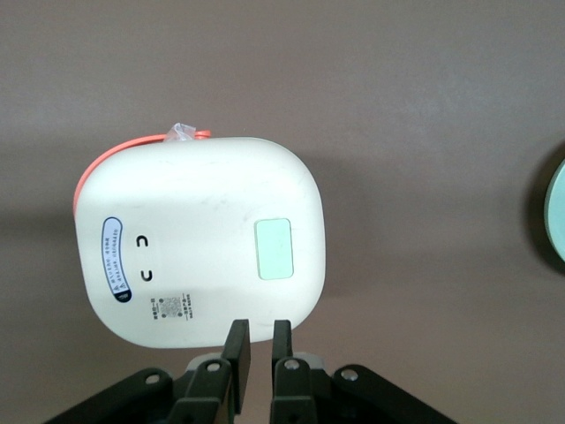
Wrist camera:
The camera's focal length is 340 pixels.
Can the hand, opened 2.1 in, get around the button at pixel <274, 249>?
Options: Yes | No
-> Yes
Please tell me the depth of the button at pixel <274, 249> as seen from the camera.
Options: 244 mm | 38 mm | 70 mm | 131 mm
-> 244 mm
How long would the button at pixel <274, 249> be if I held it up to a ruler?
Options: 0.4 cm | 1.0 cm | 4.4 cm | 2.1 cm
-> 4.4 cm
